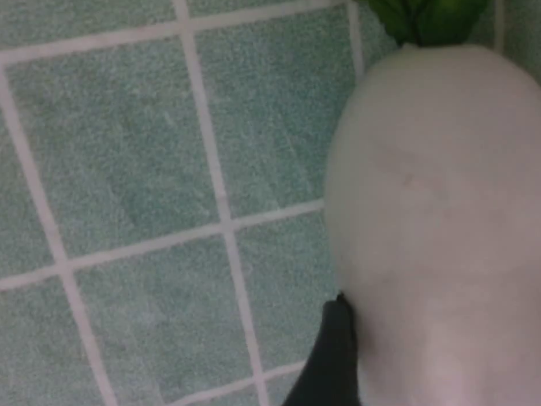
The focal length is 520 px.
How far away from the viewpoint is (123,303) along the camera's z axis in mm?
133

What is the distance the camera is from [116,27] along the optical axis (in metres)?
0.114

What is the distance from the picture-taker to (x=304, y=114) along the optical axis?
0.429 feet

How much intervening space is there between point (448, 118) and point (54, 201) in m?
0.087

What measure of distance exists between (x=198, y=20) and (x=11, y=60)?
0.130 ft

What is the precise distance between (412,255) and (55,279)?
84 millimetres

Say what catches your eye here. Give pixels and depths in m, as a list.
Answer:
- white radish [455,227]: 0.097 m

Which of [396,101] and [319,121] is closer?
[396,101]

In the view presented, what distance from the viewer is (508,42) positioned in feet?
0.456

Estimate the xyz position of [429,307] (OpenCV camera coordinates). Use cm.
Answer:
(3.0, 2.0, 9.9)

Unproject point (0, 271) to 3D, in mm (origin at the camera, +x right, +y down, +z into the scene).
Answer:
(-62, 16, 123)

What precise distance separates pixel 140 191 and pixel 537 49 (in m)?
0.112

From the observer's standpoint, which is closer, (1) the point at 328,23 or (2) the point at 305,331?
(1) the point at 328,23

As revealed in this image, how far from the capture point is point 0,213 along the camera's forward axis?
0.119 metres

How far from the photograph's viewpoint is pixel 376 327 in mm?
107

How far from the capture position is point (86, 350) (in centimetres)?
13.4

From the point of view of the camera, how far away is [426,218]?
98mm
